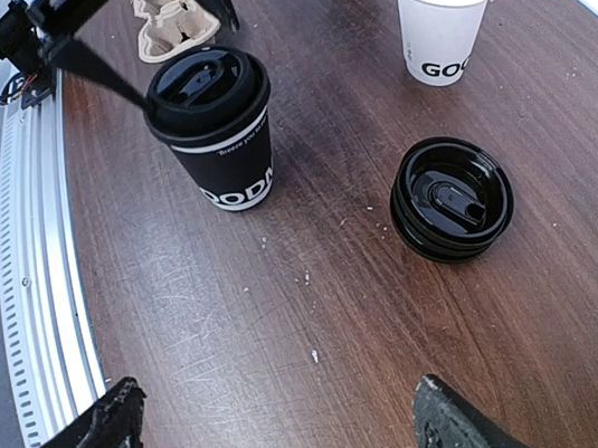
- Before approaching the black cup at x=208, y=96, how far must I move horizontally and vertically to be lined up (centimetres)?
- 4.3 centimetres left and 5.3 centimetres up
- If I want the jaws centered on the white cup at x=439, y=28 vertically in the wrist view, how far up or down do I go (centimetres)?
- 10.8 centimetres up
- What's the approach distance from the fingertips to the white cup at x=439, y=28 (centimetres)?
- 23.9 centimetres
- Determine the axial distance between the fingertips and the black cup at x=208, y=96. (in centimetres)
- 17.7 centimetres
- Which way is the white cup at x=439, y=28, left or right of the gripper jaws?
- right
